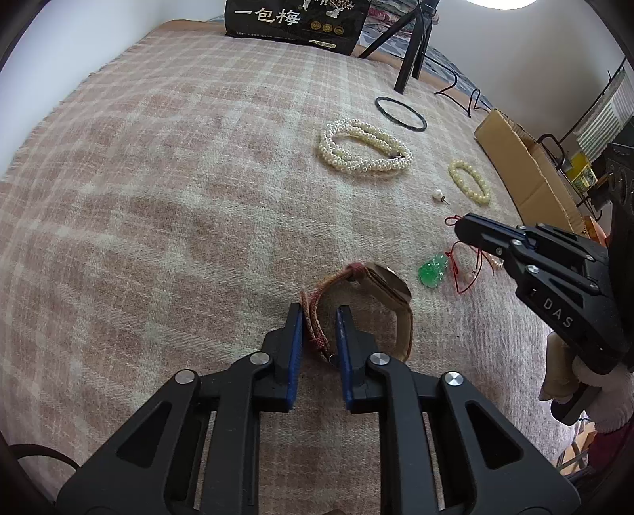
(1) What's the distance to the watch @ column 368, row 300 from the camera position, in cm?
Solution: 13.4 cm
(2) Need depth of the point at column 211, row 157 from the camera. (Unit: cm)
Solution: 14.9 cm
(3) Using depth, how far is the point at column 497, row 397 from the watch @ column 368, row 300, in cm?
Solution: 13.8 cm
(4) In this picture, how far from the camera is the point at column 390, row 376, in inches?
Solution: 2.6 in
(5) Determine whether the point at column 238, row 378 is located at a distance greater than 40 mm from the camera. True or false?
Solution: true
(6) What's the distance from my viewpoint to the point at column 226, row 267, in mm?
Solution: 122 mm
